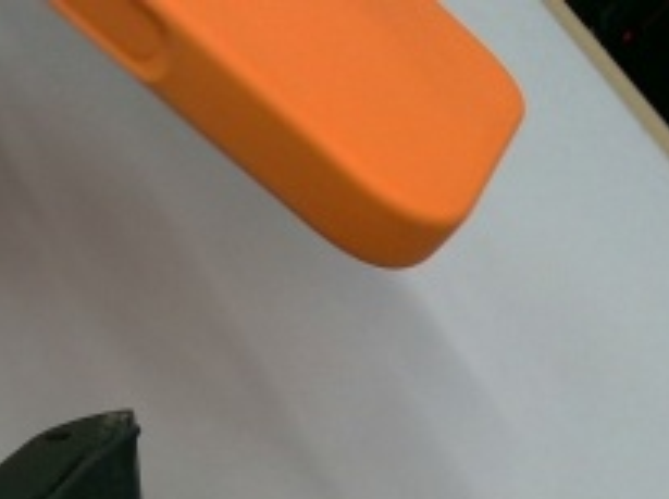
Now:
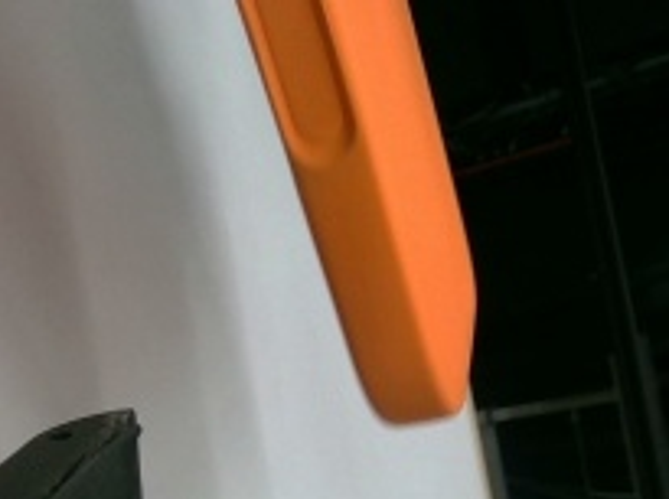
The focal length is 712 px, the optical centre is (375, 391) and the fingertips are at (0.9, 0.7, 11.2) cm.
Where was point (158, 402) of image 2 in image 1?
[331, 372]
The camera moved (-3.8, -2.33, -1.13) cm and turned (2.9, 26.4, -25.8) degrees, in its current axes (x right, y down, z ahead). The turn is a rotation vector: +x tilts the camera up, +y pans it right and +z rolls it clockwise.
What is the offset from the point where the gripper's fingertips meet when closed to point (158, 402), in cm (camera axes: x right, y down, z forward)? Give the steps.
Same point in image 1: (331, 372)
Lens distortion: small
Corrected for the turn = (331, 372) rotated by (-2.9, -26.4, 25.8) degrees = (-15, 307)
Parallax in x = -15 - 158 = -173 px
Pixels from centre = -15 - 375 = -390 px
Depth = (focal length * move right - pixels from centre * move ahead) / parallax = (712 * (-3.8) - (-390) * (-1.13)) / (-173) = (-2705.6 - 440.7) / (-173) = -3146.3 / (-173) = 18.2 cm
Right of the camera = (x - centre x) * depth / focal length = (158 - 375) * 18.2 / 712 = -5.5 cm
Down from the camera = (y - centre y) * depth / focal length = (402 - 391) * 18.2 / 712 = 0.3 cm
From the fingertips = (right, down, depth) - fingertips = (-5.5, 0.3, 18.2) - (0.9, 0.7, 11.2) = (-6.4, -0.4, 7.0) cm
Between the fingers? no
